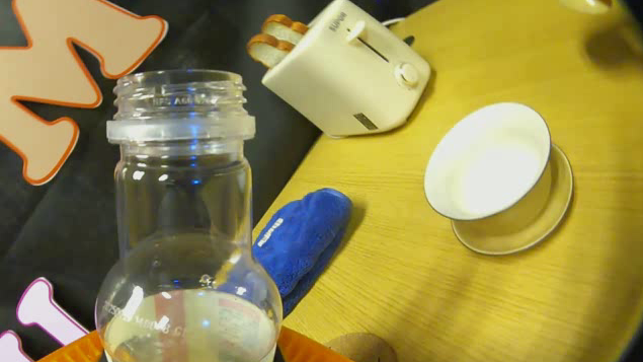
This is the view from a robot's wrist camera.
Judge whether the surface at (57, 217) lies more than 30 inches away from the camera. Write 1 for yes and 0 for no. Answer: 0
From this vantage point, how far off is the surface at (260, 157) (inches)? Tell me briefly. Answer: Estimated at 21.0 inches.
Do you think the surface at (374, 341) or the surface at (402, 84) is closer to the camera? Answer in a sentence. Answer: The surface at (374, 341) is nearer the lens.
